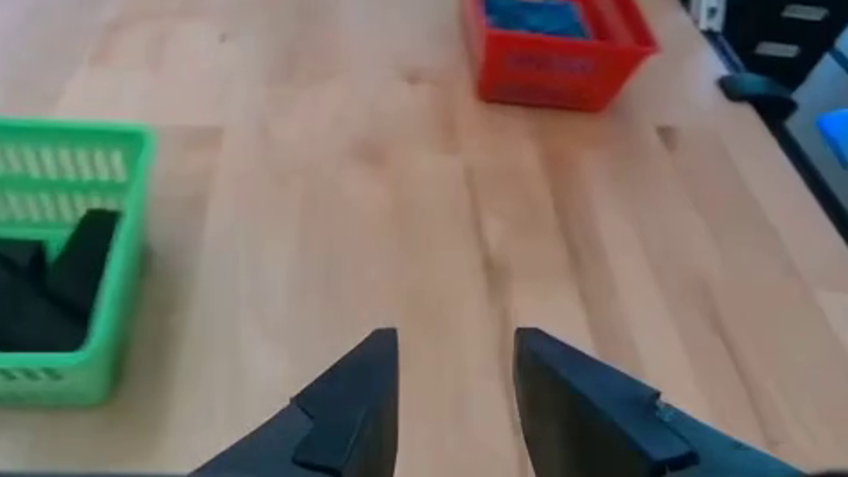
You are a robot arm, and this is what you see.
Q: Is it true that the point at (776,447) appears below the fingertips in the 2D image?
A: Yes
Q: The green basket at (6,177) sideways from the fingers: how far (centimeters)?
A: Left: 18.2 cm
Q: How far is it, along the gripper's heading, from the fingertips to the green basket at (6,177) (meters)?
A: Around 0.146 m
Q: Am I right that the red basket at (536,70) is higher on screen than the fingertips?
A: Yes
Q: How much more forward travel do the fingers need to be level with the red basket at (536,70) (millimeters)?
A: Around 282 mm
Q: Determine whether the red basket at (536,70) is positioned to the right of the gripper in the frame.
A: Yes
